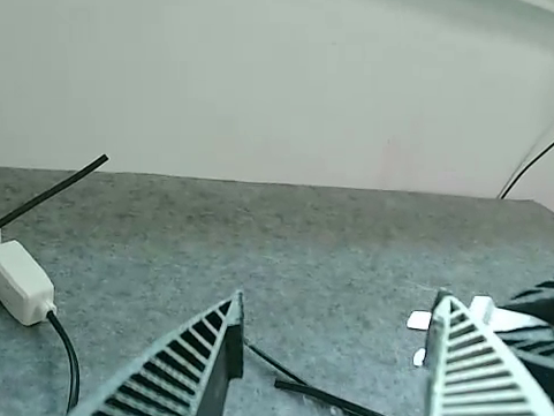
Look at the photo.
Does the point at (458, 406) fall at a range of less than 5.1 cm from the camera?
no
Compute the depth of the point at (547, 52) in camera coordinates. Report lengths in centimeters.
It's roughly 60.4 cm from the lens.
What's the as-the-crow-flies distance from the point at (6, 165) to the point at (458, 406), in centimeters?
About 43.3 cm apart.
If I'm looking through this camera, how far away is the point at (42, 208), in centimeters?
Estimated at 39.3 cm.
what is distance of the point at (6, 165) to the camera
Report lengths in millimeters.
434 mm from the camera.
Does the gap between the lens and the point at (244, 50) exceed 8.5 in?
yes
